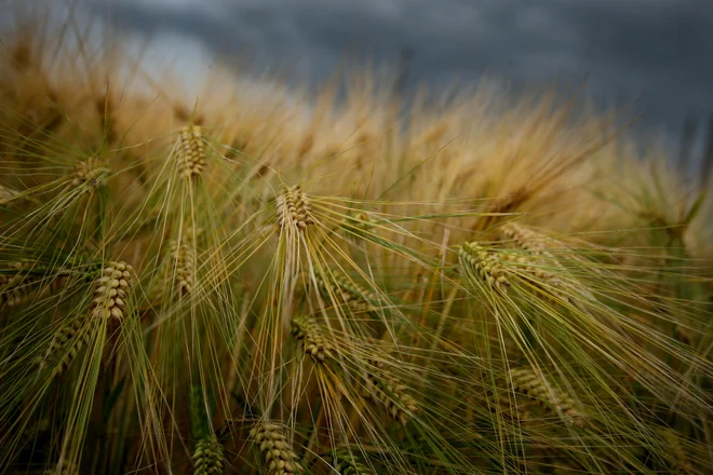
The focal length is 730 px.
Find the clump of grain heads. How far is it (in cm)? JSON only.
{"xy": [547, 394], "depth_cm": 56.0}
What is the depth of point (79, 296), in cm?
53.2
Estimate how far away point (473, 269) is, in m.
0.542
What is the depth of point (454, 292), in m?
0.640
